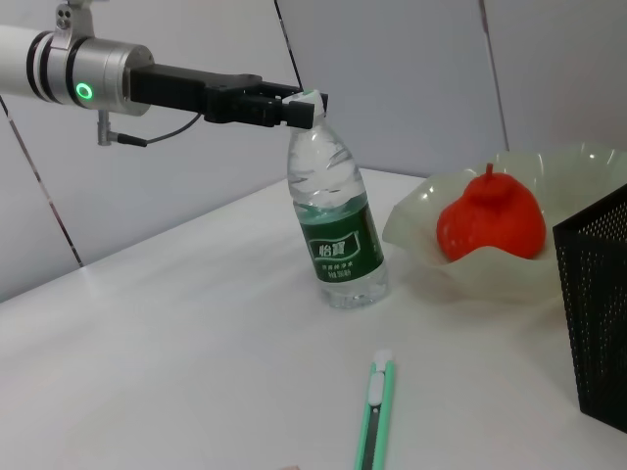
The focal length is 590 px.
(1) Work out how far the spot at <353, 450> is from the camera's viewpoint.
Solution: ~346 mm.
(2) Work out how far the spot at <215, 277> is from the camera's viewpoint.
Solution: ~654 mm.
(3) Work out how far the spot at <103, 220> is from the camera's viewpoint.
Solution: ~845 mm.
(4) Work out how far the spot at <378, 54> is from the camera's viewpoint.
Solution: ~737 mm.
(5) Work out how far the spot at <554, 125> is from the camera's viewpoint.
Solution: ~558 mm.
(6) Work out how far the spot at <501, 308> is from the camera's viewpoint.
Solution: ~437 mm.
